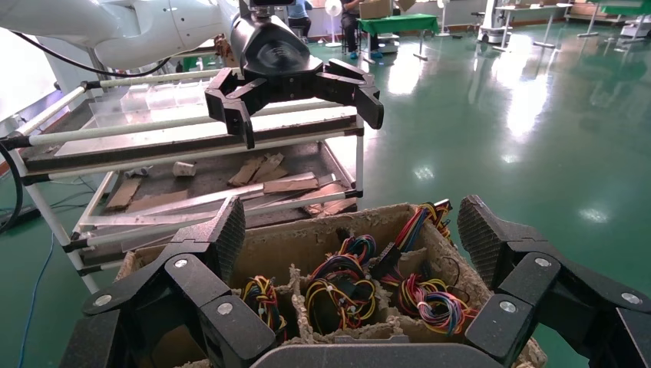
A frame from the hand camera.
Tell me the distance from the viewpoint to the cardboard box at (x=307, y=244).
approx. 47.6cm
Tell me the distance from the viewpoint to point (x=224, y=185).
approx. 153.6cm
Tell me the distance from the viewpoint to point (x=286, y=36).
approx. 33.4cm
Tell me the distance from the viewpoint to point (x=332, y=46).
approx. 644.7cm
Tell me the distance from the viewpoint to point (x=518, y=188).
approx. 212.2cm
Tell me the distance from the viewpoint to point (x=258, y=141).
approx. 111.3cm
